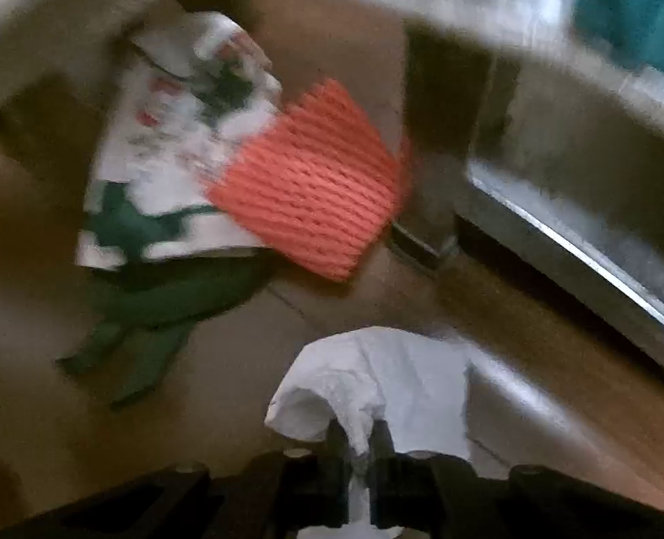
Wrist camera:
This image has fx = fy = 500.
Estimate how far the tissue near (x=370, y=382) lies from the point at (x=40, y=148) in the physical scene. [mm]
263 mm
dist the point at (x=571, y=313) to the point at (x=605, y=434)? [mm]
74 mm
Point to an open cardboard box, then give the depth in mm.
no open cardboard box in this image
